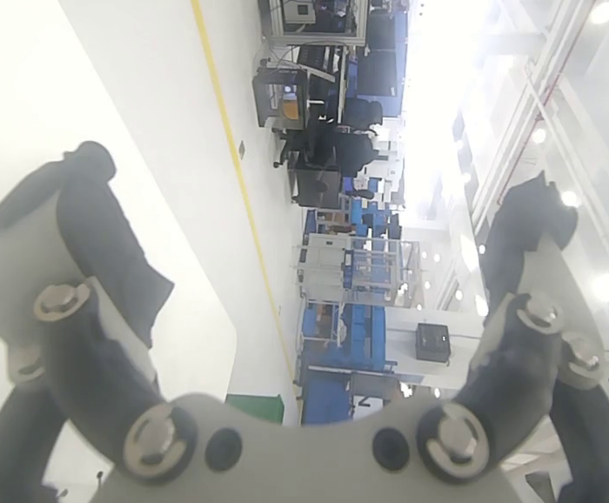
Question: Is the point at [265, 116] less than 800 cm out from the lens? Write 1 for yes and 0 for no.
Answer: 1

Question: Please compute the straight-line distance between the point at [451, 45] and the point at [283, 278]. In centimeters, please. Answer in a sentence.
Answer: distance from the point at [451, 45] to the point at [283, 278] is roughly 599.6 cm

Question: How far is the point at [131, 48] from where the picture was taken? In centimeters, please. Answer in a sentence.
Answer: The point at [131, 48] sits 144.8 cm from the camera.

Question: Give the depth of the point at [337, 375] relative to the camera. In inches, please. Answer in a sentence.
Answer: The camera sees the point at [337, 375] at a depth of 284.1 in.

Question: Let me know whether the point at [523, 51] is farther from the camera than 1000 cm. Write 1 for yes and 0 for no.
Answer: 0

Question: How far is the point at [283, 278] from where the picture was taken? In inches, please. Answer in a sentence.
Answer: The estimated depth of the point at [283, 278] from the camera is 211.2 in.

